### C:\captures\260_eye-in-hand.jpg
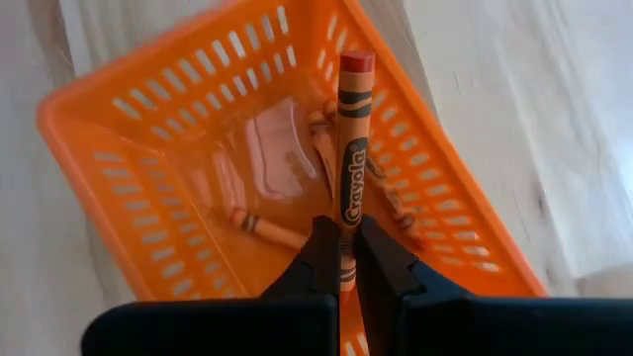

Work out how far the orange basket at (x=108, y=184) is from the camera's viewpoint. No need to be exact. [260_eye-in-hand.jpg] 11 cm
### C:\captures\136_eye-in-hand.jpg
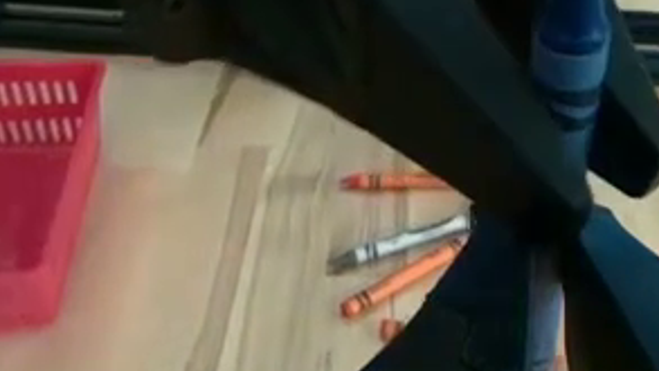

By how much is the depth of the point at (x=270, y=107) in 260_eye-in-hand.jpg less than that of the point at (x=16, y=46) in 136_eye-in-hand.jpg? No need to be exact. 38 cm
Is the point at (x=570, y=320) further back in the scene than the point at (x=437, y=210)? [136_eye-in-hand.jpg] No
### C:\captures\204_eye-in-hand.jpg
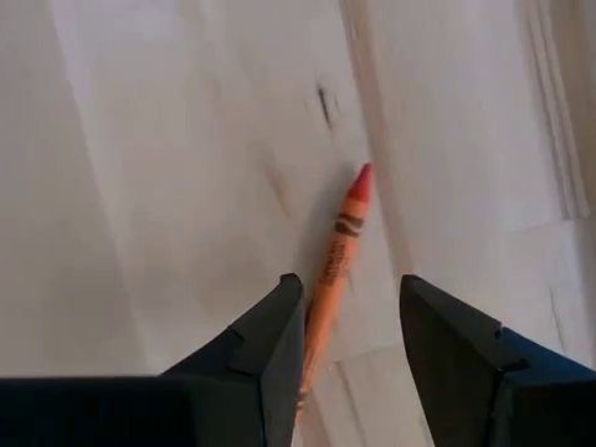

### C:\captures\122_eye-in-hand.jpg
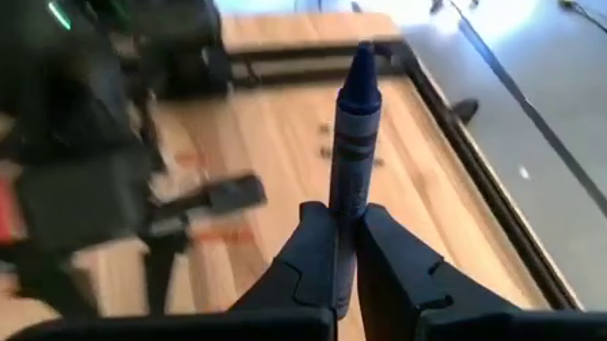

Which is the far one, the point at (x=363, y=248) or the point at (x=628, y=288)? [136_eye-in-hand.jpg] The point at (x=363, y=248)
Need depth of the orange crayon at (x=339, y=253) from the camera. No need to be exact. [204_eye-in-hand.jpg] 13 cm
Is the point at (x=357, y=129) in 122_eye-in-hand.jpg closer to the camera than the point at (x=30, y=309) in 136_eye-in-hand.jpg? Yes
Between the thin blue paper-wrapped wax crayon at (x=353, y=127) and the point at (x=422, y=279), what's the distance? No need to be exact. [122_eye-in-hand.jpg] 3 cm
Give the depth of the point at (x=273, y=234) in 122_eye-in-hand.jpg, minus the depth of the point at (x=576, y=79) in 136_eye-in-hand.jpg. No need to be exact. 45 cm
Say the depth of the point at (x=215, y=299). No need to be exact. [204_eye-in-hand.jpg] 13 cm
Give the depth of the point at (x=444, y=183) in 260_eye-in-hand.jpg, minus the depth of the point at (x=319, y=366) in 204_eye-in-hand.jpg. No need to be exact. -2 cm
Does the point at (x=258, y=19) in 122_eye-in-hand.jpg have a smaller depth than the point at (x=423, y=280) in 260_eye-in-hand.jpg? No
